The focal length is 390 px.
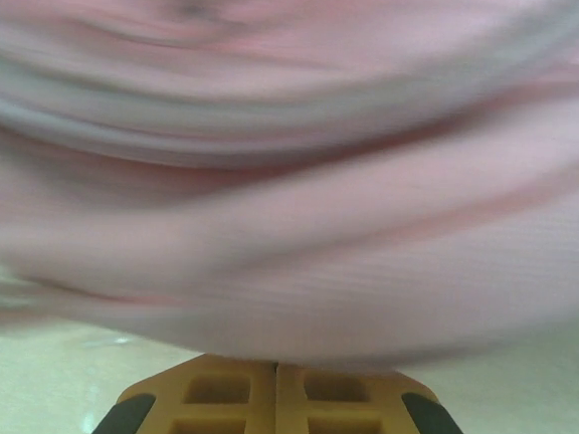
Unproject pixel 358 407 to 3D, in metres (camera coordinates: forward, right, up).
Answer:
(0.061, 0.011, -0.029)

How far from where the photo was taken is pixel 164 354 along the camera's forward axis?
160 mm

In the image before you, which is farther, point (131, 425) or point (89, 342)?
point (89, 342)

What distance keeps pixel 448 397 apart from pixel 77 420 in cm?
14.6

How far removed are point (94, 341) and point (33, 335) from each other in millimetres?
29

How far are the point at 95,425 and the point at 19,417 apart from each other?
34mm

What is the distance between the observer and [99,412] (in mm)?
159

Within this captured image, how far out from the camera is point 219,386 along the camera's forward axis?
73 millimetres

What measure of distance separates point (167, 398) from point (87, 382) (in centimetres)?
12.4

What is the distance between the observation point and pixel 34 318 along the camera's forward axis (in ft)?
0.55

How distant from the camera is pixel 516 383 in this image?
142mm

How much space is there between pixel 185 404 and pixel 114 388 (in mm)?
120

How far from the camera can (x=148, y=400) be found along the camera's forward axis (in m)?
0.06

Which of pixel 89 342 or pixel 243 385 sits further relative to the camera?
pixel 89 342

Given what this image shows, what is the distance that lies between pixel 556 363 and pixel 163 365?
0.15m

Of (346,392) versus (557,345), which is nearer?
(346,392)

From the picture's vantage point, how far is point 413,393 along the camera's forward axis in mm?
65

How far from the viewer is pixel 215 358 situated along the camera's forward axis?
77 mm

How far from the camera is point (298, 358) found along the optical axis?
2.97 inches

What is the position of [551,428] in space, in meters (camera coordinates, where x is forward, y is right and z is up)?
(0.138, 0.090, -0.073)

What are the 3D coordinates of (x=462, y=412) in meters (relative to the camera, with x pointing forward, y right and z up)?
(0.143, 0.062, -0.070)
